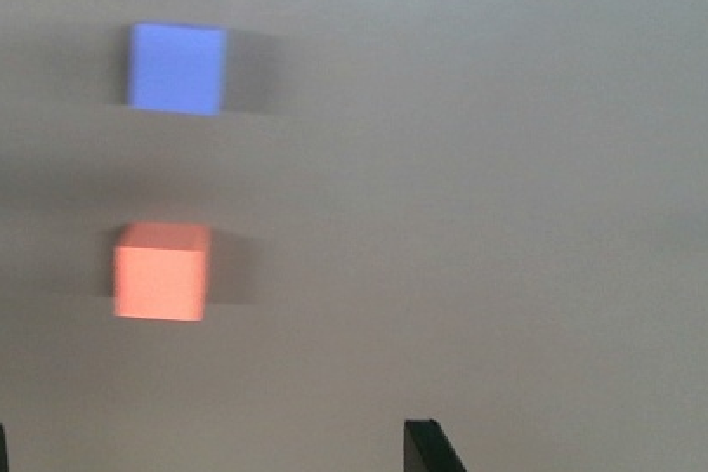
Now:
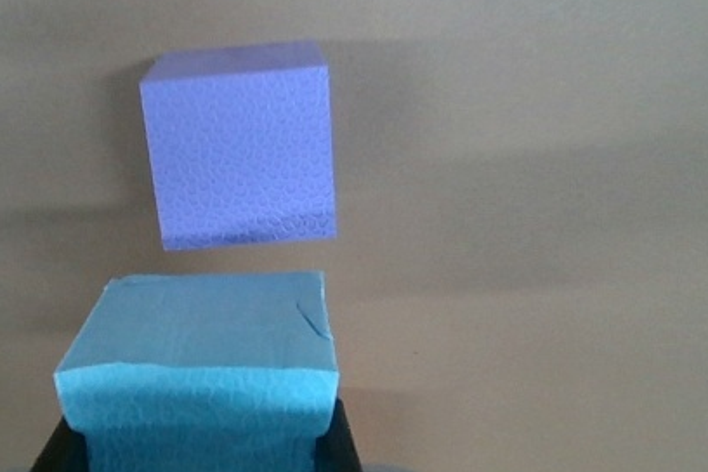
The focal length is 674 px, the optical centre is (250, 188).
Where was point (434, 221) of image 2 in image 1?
[278, 136]
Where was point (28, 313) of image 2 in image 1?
[49, 153]
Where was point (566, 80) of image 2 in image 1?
[352, 71]
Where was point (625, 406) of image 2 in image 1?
[375, 268]
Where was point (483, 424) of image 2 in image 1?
[295, 266]
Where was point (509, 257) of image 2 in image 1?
[316, 164]
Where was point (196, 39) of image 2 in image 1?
[169, 16]
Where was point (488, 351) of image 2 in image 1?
[301, 219]
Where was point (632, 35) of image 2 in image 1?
[386, 53]
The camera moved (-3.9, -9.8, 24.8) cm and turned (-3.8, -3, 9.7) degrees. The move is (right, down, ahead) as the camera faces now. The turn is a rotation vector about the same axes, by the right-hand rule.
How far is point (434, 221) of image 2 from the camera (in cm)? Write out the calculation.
Same point in image 1: (278, 136)
Lens distortion: small
Corrected for the turn = (278, 136) rotated by (3.8, 3, -9.7) degrees = (301, 84)
Shift in y = 84 - 221 = -137 px
Pixels from centre = 84 - 188 = -104 px
Depth = (focal length × move down - pixels from centre × move ahead) / shift = (674 × (-9.8) - (-104) × 24.8) / (-137) = (-6605.2 - (-2579.2)) / (-137) = -4026 / (-137) = 29.4 cm
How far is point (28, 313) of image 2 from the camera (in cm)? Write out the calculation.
Same point in image 1: (49, 153)
Lens distortion: small
Corrected for the turn = (49, 153) rotated by (3.8, 3, -9.7) degrees = (79, 140)
Shift in y = 140 - 313 = -173 px
Pixels from centre = 140 - 188 = -48 px
Depth = (focal length × move down - pixels from centre × move ahead) / shift = (674 × (-9.8) - (-48) × 24.8) / (-173) = (-6605.2 - (-1190.4)) / (-173) = -5414.8 / (-173) = 31.3 cm
